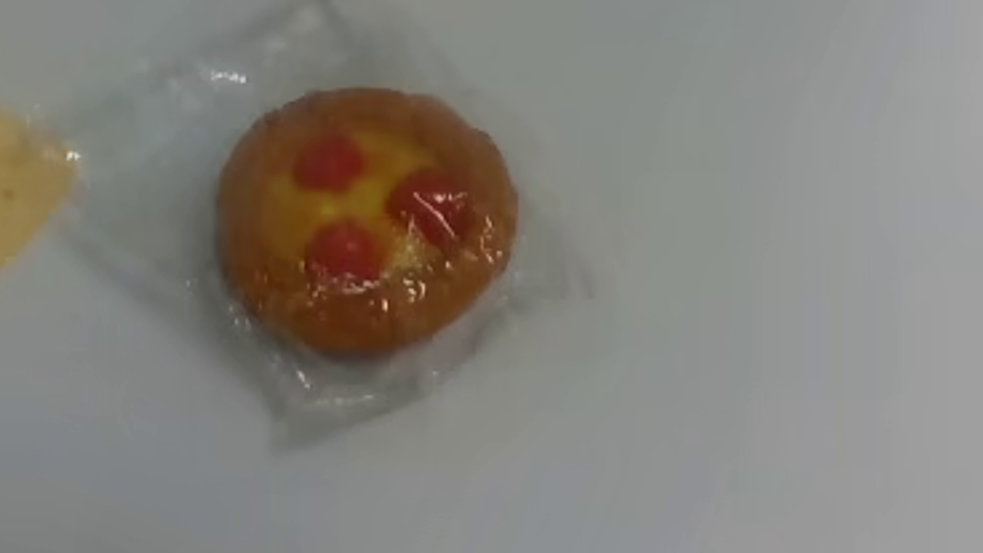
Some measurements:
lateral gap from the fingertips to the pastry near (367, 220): 0.2 centimeters left
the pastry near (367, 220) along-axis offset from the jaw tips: 24.5 centimeters
